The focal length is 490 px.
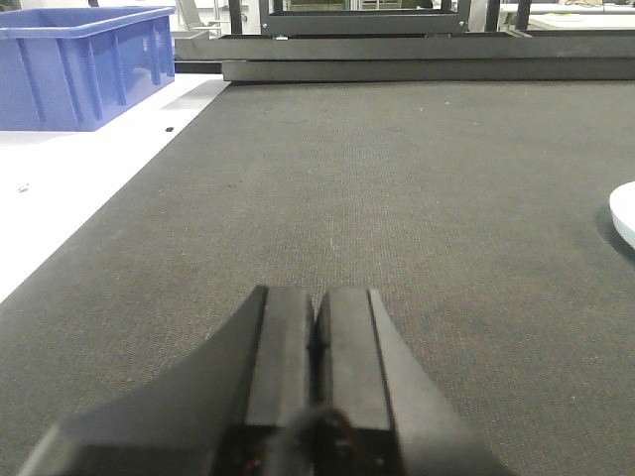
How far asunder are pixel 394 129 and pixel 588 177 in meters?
0.269

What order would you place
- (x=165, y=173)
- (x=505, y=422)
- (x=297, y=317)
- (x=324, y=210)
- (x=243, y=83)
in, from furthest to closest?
(x=243, y=83) > (x=165, y=173) > (x=324, y=210) > (x=505, y=422) > (x=297, y=317)

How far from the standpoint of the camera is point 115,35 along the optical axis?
862 millimetres

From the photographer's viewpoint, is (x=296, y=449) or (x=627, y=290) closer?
(x=296, y=449)

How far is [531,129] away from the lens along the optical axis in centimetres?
69.2

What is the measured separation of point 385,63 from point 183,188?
0.663m

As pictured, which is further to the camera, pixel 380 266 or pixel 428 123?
pixel 428 123

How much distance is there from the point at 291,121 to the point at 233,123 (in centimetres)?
9.2

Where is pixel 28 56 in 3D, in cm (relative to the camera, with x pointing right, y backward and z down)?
(-43.8, -77.8, -25.3)

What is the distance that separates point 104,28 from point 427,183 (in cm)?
61.4

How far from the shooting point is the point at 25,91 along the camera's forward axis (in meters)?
0.801

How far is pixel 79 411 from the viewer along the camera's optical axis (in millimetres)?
274

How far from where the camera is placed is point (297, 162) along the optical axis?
1.985 ft

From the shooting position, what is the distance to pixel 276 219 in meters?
0.459

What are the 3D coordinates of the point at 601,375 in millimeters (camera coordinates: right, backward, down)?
(165, -275, 89)

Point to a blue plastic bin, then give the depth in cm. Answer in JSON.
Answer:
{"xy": [79, 64], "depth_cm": 78.5}

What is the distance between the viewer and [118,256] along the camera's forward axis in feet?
1.342

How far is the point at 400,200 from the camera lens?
1.611 ft
